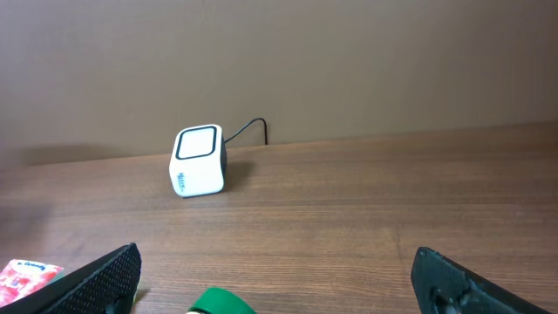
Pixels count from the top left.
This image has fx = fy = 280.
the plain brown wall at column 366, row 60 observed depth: 53.5 centimetres.
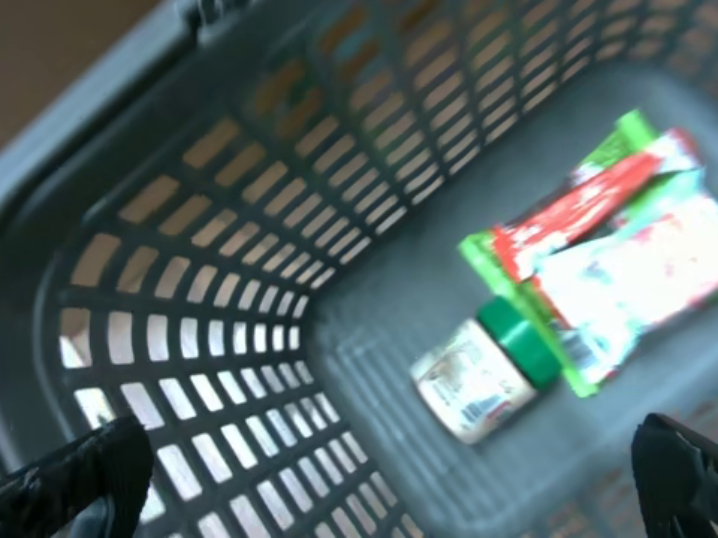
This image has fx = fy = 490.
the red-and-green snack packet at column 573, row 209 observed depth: 32.3 centimetres.
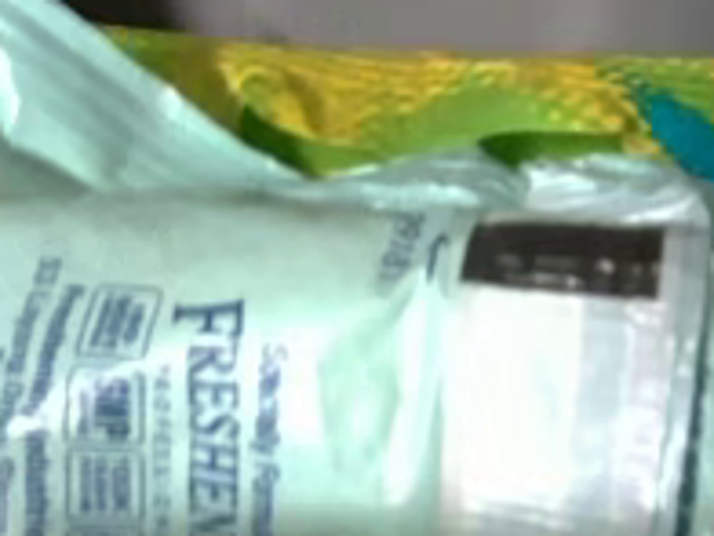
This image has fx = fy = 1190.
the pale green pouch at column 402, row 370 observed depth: 7.3 centimetres.
